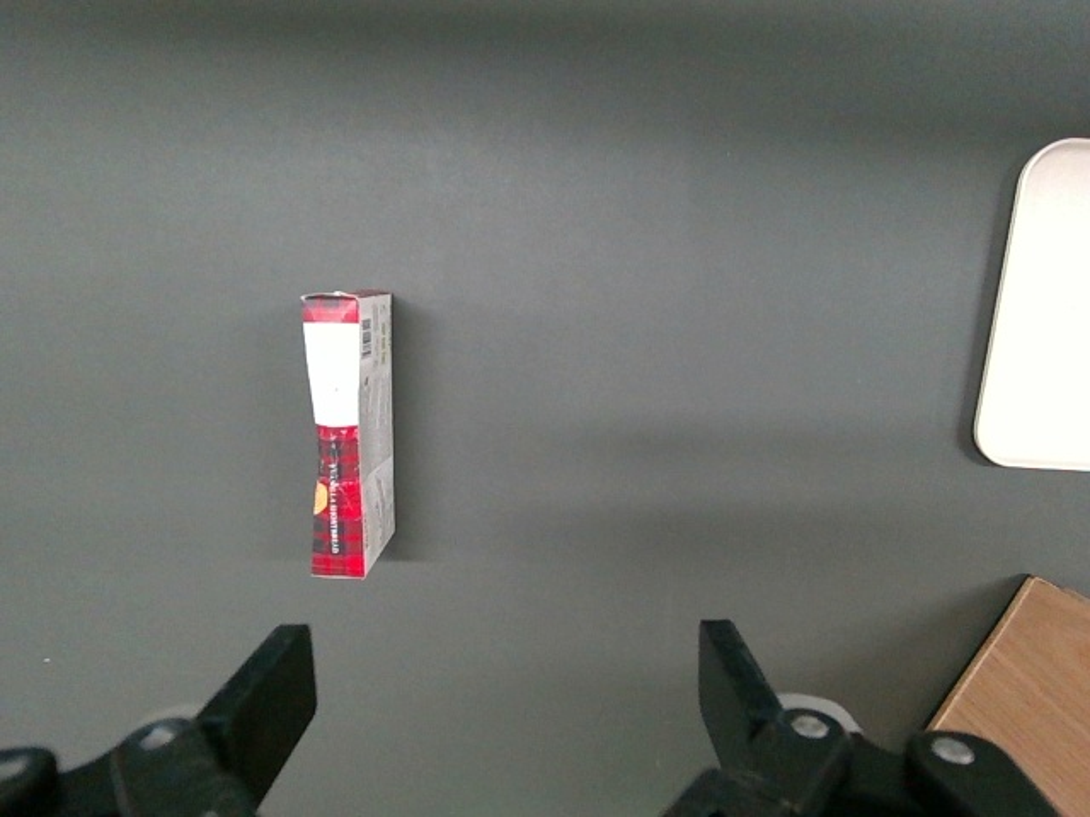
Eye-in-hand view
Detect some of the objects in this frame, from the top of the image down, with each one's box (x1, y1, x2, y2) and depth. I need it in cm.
1. white tray: [976, 140, 1090, 470], 53.9 cm
2. red white box: [301, 289, 395, 579], 42.9 cm
3. brown wooden block: [930, 577, 1090, 817], 52.7 cm

